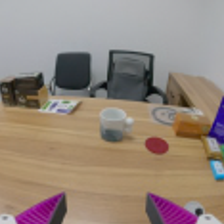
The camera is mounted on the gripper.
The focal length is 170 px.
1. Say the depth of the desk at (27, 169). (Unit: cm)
45.2
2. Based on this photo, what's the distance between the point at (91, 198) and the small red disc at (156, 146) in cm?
30.6
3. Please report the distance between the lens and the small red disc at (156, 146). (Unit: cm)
58.4
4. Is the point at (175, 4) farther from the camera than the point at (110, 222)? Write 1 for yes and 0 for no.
1
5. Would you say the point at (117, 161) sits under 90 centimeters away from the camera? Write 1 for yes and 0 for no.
1
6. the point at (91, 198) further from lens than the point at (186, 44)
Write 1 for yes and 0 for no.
0
